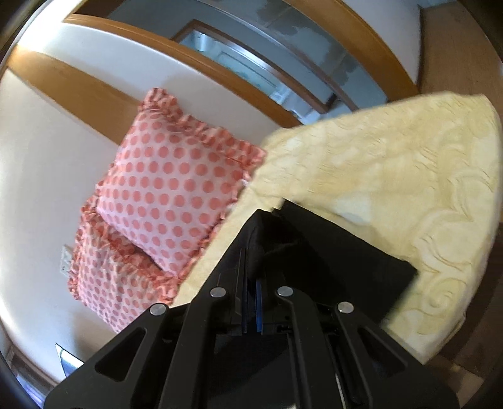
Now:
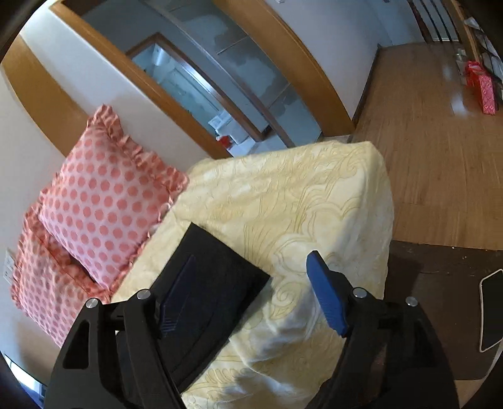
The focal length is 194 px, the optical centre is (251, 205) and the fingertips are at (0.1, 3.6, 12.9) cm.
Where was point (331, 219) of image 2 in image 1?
[482, 189]
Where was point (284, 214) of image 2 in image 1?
[422, 183]
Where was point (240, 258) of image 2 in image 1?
[371, 246]
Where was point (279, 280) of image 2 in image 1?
[431, 276]
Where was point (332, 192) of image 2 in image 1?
[473, 155]
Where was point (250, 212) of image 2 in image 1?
[370, 182]
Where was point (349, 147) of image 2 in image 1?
[469, 100]
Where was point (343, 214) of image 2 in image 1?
[492, 184]
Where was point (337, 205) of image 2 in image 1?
[484, 171]
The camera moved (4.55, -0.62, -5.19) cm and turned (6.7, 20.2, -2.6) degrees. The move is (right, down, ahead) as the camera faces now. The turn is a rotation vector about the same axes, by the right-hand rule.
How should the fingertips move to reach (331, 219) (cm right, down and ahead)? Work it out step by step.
Same point in image 1: (482, 189)
Lens distortion: too large to triangulate
Estimated depth ≈ 14.1 cm
Right of the camera ≈ 6.2 cm
Down from the camera ≈ 1.1 cm
Offset = (right, down, depth) − fingertips = (6.2, 1.1, 14.1) − (0.1, 3.6, 12.9) = (6.1, -2.5, 1.2) cm
Is that point where the fingertips would close? no
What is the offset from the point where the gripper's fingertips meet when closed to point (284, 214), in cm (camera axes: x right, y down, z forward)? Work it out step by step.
Same point in image 1: (422, 183)
Lens distortion: too large to triangulate
Estimated depth ≈ 17.6 cm
Right of the camera = (x − centre x) × depth ÷ focal length = (284 − 251) × 17.6 ÷ 194 = 3.0 cm
Down from the camera = (y − centre y) × depth ÷ focal length = (214 − 205) × 17.6 ÷ 194 = 0.8 cm
Offset = (right, down, depth) − fingertips = (3.0, 0.8, 17.6) − (0.1, 3.6, 12.9) = (2.9, -2.8, 4.7) cm
Is that point where the fingertips would close? no
